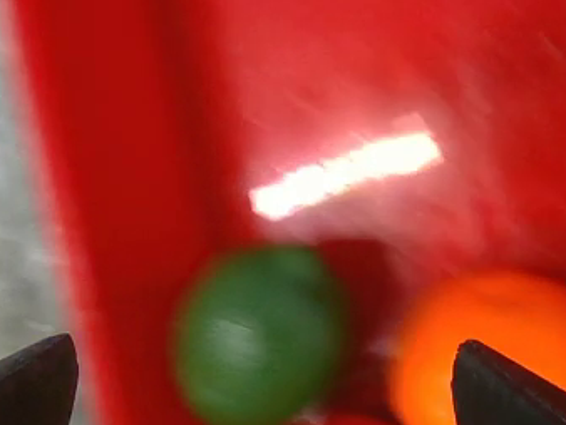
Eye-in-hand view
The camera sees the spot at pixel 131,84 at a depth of 29.2 cm.
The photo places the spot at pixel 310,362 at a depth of 22.8 cm.
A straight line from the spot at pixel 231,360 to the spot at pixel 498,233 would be 11.0 cm long.
